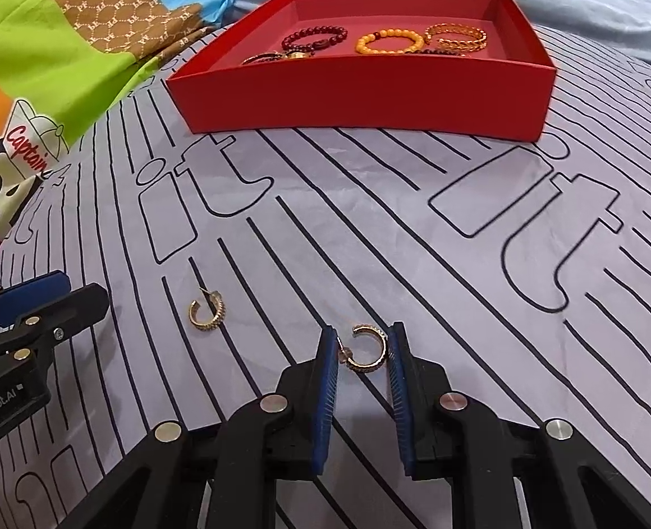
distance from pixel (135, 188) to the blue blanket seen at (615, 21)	60.4 centimetres
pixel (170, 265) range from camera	17.3 centimetres
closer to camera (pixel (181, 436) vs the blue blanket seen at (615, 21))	pixel (181, 436)
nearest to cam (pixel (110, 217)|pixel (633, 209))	pixel (633, 209)
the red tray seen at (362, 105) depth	18.2 centimetres
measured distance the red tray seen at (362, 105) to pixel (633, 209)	16.6 centimetres
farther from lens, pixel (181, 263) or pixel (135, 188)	pixel (135, 188)
